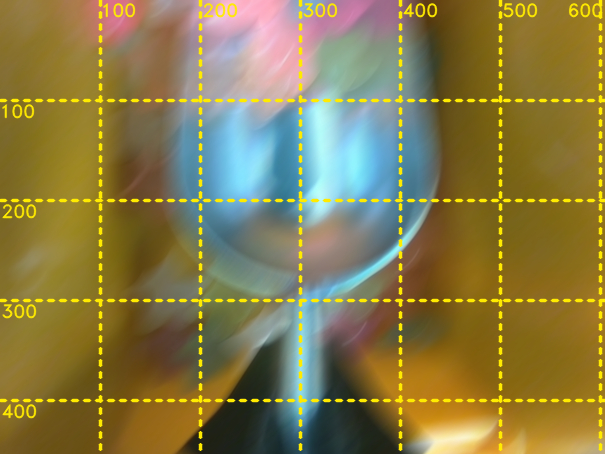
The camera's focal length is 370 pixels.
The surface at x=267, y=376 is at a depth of 7.1cm.
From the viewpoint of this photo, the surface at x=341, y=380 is 6.9cm away.
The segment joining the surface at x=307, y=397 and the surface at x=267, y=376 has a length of 0.9cm.
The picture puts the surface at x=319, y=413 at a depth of 7.1cm.
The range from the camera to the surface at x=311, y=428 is 6.9cm.
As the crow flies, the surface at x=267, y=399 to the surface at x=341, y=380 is 1.4cm.
